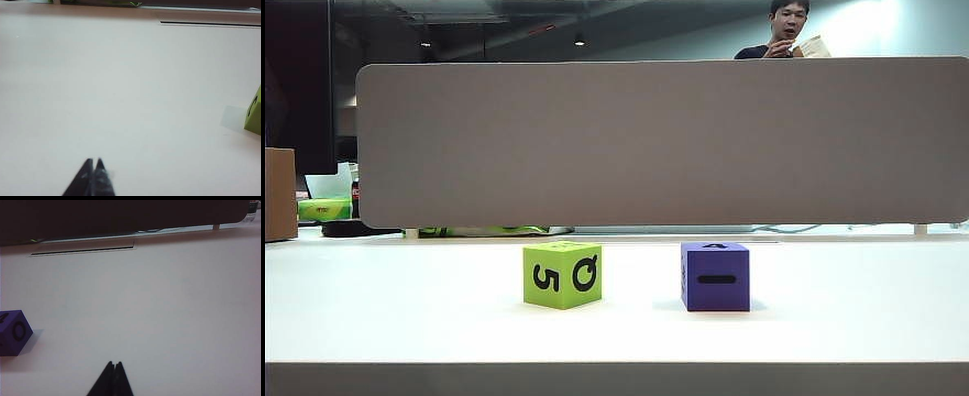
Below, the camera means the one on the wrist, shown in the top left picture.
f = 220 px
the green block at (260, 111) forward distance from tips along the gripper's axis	17 cm
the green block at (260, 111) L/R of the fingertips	right
